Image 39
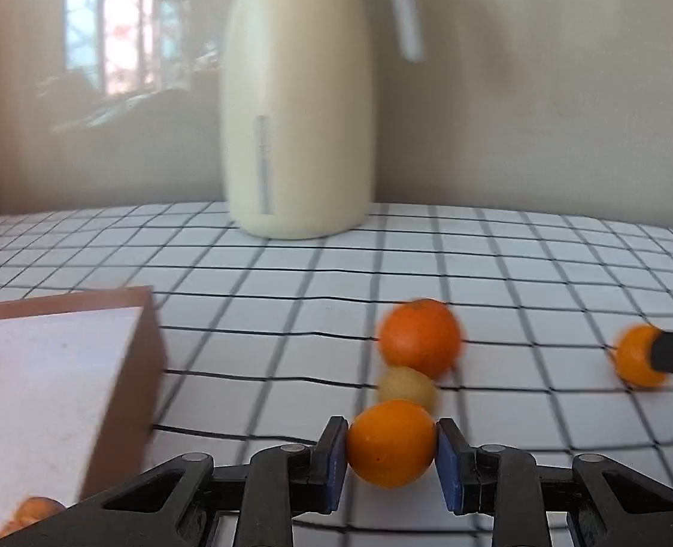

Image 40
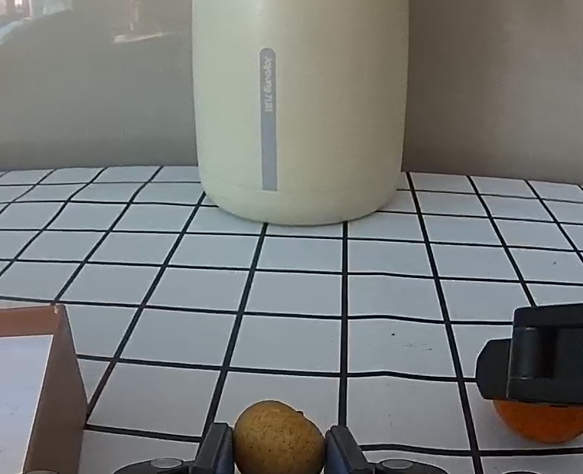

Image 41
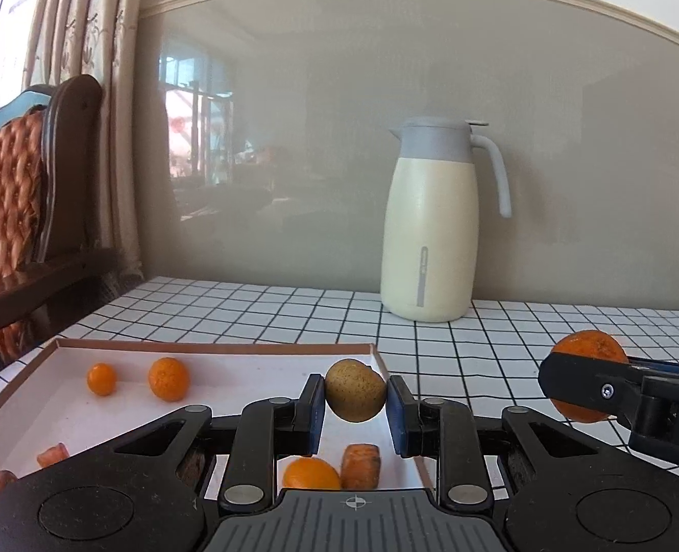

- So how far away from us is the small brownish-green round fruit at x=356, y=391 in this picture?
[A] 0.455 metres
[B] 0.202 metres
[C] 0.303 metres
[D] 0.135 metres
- D
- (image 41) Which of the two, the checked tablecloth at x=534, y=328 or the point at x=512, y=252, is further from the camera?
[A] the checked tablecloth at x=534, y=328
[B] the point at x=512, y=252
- B
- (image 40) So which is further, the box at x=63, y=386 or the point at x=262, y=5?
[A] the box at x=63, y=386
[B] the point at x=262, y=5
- B
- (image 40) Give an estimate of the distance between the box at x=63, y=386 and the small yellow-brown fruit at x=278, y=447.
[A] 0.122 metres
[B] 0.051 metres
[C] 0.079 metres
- C
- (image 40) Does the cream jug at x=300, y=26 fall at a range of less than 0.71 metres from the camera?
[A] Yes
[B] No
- A
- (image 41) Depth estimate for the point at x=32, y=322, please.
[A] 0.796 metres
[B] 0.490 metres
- B
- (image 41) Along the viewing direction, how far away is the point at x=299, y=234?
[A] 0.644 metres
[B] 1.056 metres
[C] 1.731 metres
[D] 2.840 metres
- A
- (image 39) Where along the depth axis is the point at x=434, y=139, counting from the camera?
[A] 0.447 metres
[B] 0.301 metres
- A
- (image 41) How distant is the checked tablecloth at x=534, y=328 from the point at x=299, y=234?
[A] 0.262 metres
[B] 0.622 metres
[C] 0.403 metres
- C
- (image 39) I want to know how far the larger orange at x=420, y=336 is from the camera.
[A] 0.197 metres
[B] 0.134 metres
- A
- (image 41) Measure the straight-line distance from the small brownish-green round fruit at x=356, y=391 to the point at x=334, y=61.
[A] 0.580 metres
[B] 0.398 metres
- A
